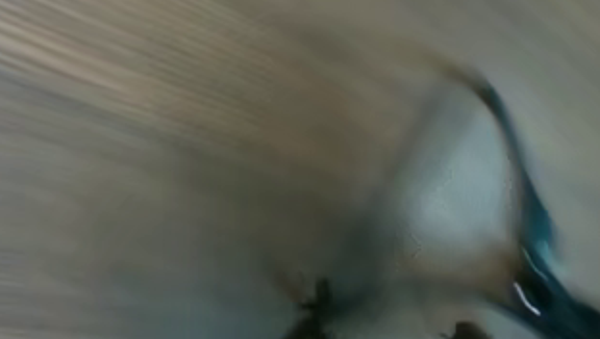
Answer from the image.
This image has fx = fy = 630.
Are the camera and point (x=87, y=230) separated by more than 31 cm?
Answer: No.
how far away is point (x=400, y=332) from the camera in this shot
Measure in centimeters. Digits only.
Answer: 32.7
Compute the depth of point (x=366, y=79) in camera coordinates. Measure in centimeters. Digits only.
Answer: 26.8
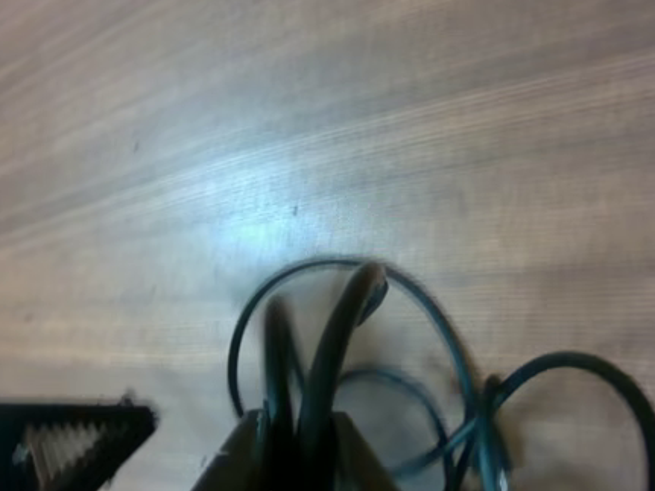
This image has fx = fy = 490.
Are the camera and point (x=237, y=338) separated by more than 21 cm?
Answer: Yes.
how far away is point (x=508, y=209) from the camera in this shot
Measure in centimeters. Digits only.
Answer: 25.6
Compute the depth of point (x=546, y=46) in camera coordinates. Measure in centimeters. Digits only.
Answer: 25.1
